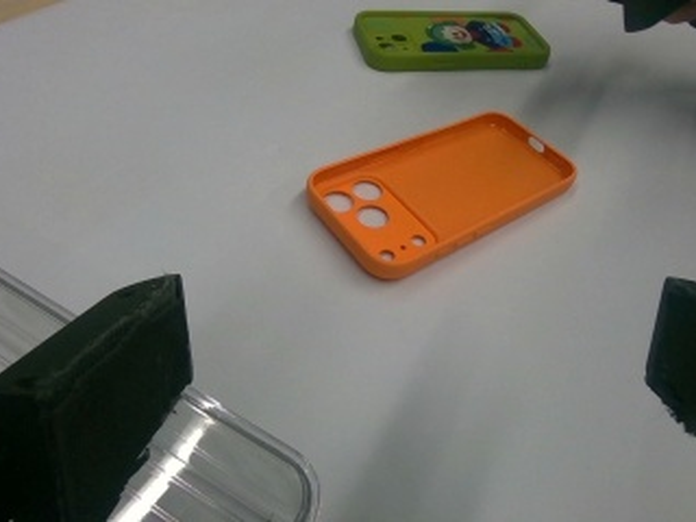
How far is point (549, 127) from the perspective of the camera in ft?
1.052

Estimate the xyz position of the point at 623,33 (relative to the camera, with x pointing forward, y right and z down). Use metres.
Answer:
(0.428, 0.260, -0.215)

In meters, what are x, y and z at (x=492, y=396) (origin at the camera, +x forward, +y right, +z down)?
(0.193, 0.060, 0.057)

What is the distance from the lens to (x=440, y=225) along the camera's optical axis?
251 millimetres

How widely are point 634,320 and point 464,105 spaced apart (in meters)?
0.185

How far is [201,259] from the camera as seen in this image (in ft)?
0.745

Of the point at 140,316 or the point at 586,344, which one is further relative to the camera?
the point at 586,344

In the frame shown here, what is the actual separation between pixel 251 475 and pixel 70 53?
315 millimetres

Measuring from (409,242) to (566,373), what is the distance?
0.096 meters

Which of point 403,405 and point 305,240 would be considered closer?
point 403,405

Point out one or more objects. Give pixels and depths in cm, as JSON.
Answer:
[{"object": "green case", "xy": [451, 40], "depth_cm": 36.7}, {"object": "orange case", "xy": [442, 190], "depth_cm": 26.8}]

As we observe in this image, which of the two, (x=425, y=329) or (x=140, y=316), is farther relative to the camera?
(x=425, y=329)

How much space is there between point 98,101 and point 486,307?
264mm

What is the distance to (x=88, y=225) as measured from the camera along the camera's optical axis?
0.236m

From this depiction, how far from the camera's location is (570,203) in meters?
0.273

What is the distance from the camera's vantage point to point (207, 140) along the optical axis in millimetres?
284

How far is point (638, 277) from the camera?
24.0 cm

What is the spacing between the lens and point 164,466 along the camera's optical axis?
0.168m
